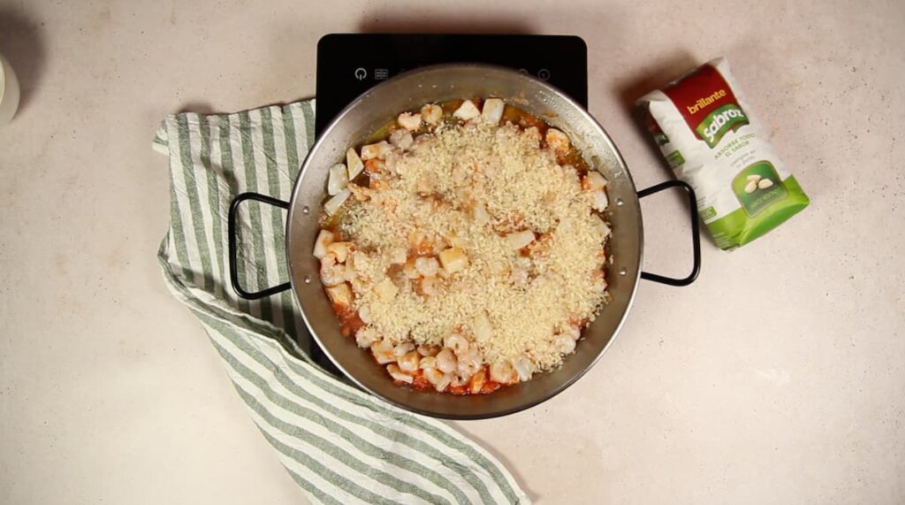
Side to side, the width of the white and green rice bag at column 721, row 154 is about 0.097 meters.
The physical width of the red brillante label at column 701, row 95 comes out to 0.056 meters.
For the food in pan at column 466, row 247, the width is 0.296 meters.
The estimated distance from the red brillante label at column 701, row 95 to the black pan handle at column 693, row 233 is 0.143 meters.
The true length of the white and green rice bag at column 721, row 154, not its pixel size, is 0.178 meters.
